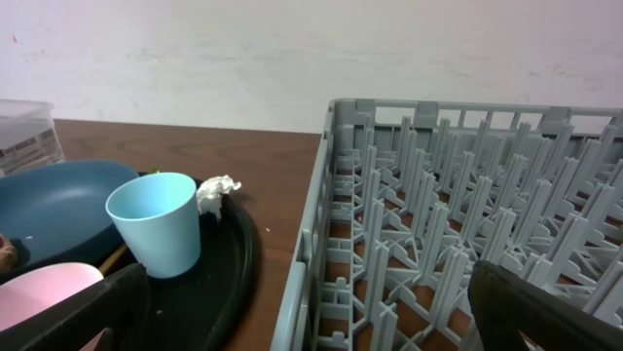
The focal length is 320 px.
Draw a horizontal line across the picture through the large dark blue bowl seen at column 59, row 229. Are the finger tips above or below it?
below
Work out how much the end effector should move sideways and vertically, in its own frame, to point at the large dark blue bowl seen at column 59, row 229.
29.6cm left / 14.2cm down
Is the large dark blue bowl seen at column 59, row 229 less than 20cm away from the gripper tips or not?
no
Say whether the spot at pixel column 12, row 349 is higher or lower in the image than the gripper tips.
lower
